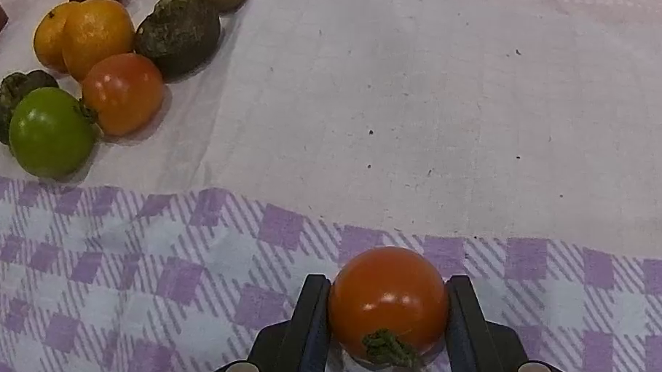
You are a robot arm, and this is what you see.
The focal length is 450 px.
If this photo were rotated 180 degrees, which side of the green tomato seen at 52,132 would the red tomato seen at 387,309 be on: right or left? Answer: left
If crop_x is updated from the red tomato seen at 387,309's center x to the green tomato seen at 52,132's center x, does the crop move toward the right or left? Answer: left
